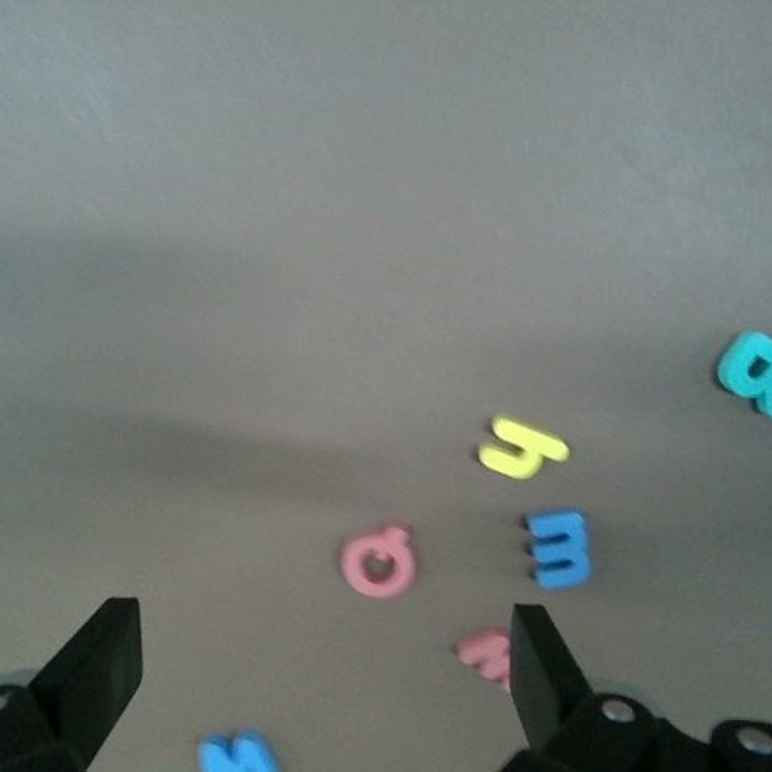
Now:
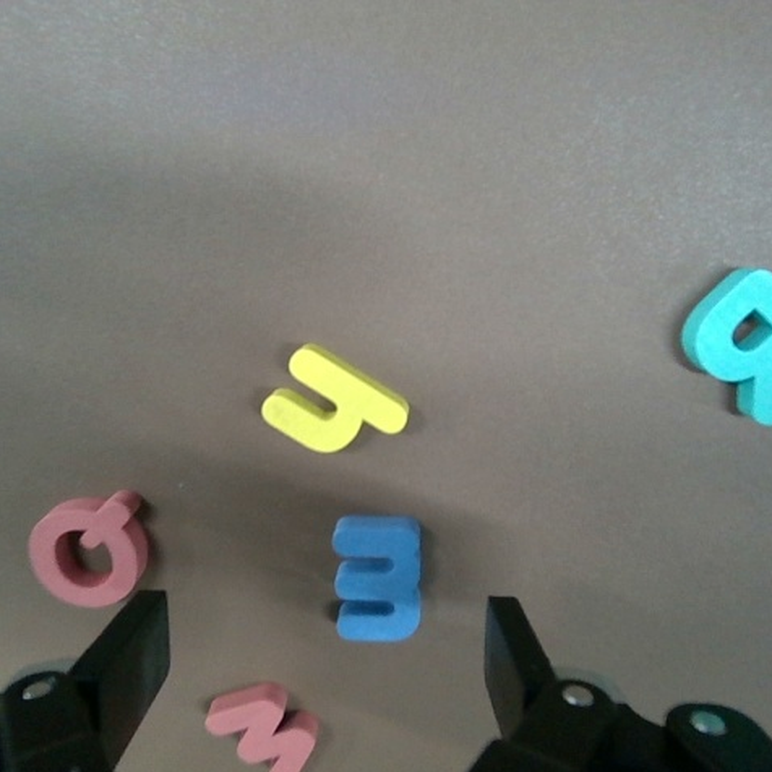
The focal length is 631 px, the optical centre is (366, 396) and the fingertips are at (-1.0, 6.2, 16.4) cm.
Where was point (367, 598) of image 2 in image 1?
[555, 560]
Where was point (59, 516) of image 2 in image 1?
[359, 543]
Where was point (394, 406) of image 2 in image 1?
[559, 443]
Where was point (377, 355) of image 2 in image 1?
[542, 416]
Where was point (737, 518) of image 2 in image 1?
[771, 473]
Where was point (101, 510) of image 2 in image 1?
[385, 535]
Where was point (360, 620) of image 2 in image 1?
[552, 574]
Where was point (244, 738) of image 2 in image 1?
[484, 664]
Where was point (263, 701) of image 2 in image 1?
[495, 637]
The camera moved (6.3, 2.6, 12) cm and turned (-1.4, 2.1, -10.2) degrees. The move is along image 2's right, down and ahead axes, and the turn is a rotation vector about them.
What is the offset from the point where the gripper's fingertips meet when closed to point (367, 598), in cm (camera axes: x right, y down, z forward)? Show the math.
Match in image 1: (555, 560)
Lens distortion: small
With the camera's turn undone = (555, 560) rotated by (1.4, -2.1, 10.2) degrees = (499, 571)
Parallax in x = 499 - 367 = 132 px
Pixels from centre = 499 - 366 = 133 px
Depth = (focal length * move right - pixels from centre * move ahead) / parallax = (631 * 6.3 - 133 * 12) / 132 = (3975.3 - 1596) / 132 = 2379.3 / 132 = 18.0 cm
Right of the camera = (x - centre x) * depth / focal length = (367 - 366) * 18.0 / 631 = 0.0 cm
Down from the camera = (y - centre y) * depth / focal length = (598 - 396) * 18.0 / 631 = 5.8 cm
From the fingertips = (right, down, depth) - fingertips = (0.0, 5.8, 18.0) - (-1.0, 6.2, 16.4) = (1.0, -0.4, 1.6) cm
If I closed now, would that point be between the fingertips? no
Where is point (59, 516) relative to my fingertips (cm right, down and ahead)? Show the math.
Match in image 1: (359, 543)
Lens distortion: small
With the camera's turn undone = (359, 543) rotated by (1.4, -2.1, 10.2) degrees = (312, 522)
Parallax in x = 312 - 59 = 253 px
Pixels from centre = 312 - 366 = -54 px
Depth = (focal length * move right - pixels from centre * move ahead) / parallax = (631 * 6.3 - (-54) * 12) / 253 = (3975.3 - (-648)) / 253 = 4623.3 / 253 = 18.3 cm
Right of the camera = (x - centre x) * depth / focal length = (59 - 366) * 18.3 / 631 = -8.9 cm
Down from the camera = (y - centre y) * depth / focal length = (516 - 396) * 18.3 / 631 = 3.5 cm
From the fingertips = (right, down, depth) - fingertips = (-8.9, 3.5, 18.3) - (-1.0, 6.2, 16.4) = (-7.9, -2.7, 1.9) cm
If I closed now, would that point be between the fingertips? no
